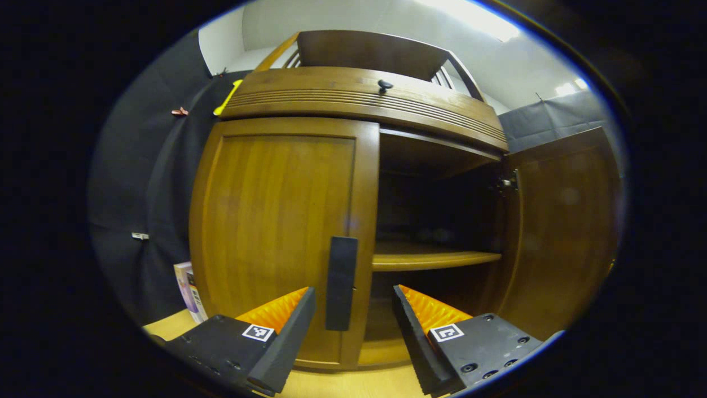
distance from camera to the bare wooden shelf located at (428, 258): 27.4 cm
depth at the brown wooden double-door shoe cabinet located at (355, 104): 24.7 cm
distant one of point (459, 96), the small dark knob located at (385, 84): point (459, 96)
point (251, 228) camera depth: 20.6 cm
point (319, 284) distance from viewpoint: 20.3 cm
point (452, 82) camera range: 44.8 cm
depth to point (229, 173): 21.1 cm
